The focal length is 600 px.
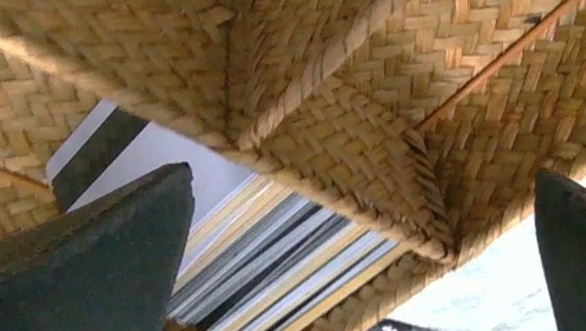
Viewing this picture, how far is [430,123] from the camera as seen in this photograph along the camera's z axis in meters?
0.204

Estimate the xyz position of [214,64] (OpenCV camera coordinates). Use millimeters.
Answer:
(-20, -26, 156)

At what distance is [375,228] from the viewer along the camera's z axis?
16.7 cm

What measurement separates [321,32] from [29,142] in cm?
12.9

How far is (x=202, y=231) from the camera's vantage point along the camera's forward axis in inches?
7.29

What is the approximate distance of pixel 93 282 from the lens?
0.107m

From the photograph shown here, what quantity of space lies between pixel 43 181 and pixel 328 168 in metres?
0.115

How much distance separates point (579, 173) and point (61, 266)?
12.8 centimetres

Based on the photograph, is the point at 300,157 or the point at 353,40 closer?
the point at 353,40

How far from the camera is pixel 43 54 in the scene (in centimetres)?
12.4

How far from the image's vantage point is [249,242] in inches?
7.49

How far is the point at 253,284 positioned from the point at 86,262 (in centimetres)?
10.7

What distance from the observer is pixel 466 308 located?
32.9 cm

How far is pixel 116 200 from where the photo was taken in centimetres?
12.2

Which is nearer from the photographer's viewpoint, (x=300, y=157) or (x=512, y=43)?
(x=300, y=157)

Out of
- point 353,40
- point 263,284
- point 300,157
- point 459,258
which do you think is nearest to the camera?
point 353,40

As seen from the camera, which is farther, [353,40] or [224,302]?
[224,302]

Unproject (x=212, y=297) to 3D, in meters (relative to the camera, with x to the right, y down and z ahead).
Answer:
(-0.026, 0.043, 0.210)

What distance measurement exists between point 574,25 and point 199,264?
0.138 meters

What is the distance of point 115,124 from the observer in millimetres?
202

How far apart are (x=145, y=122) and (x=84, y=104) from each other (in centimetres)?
2.7

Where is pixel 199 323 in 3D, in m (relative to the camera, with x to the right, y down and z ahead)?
(-0.031, 0.054, 0.220)

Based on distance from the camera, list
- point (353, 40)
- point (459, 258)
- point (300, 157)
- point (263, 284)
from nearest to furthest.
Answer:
point (353, 40)
point (300, 157)
point (459, 258)
point (263, 284)
